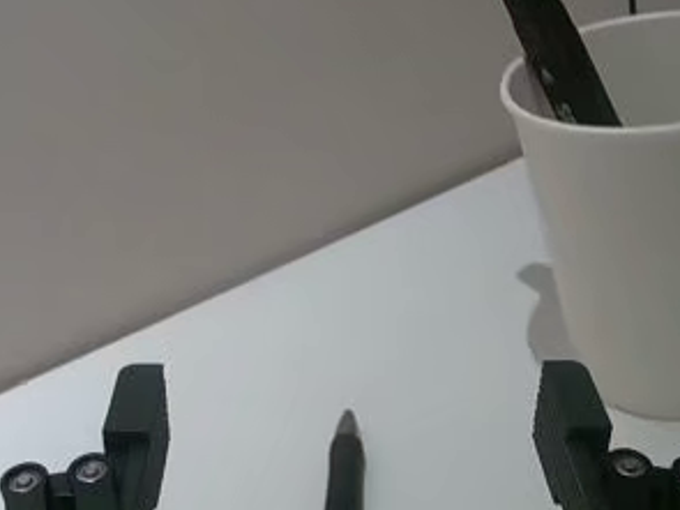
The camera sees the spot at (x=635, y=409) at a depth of 12.1 inches.
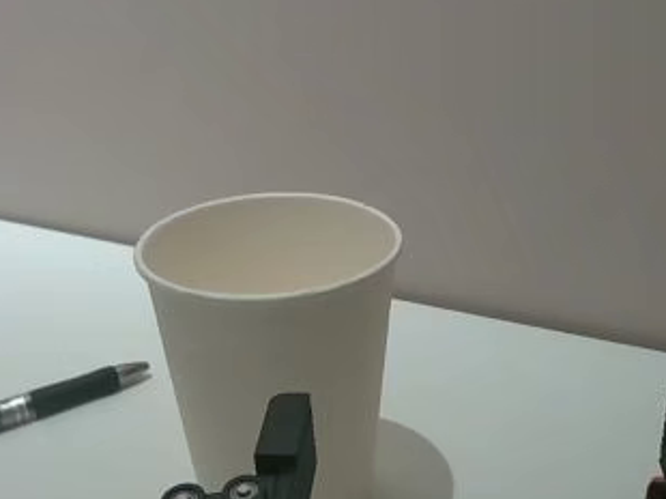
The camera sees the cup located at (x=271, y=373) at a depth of 10.5 inches.
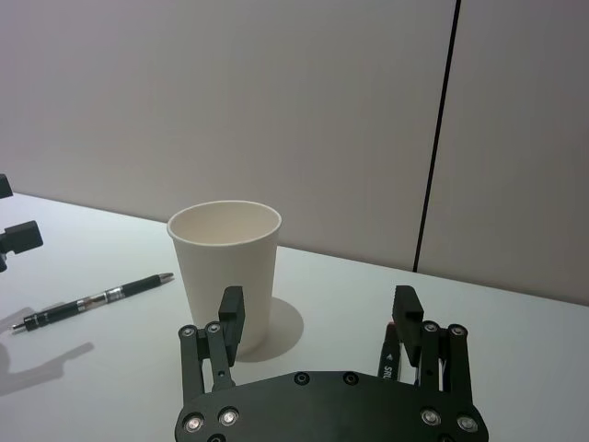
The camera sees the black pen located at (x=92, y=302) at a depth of 14.1 inches.
